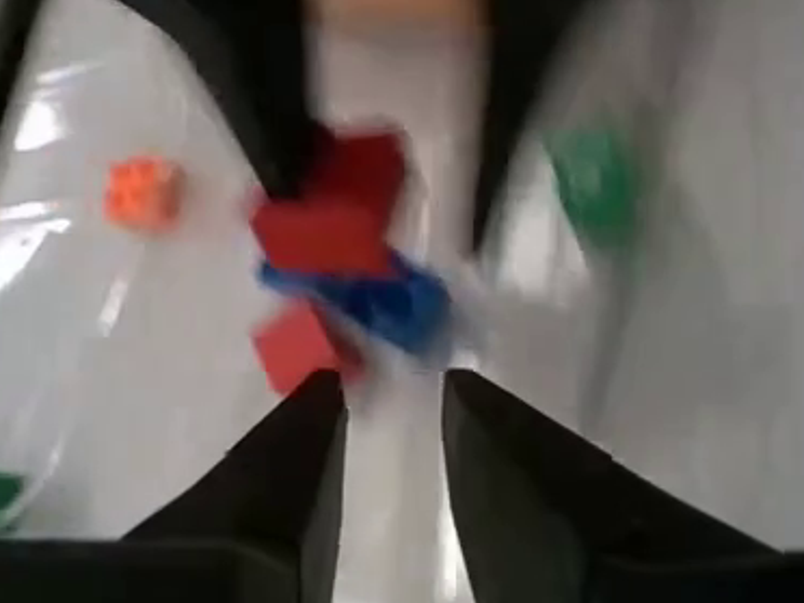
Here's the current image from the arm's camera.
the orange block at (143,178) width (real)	3.9 cm.
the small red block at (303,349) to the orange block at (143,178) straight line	14.8 cm.
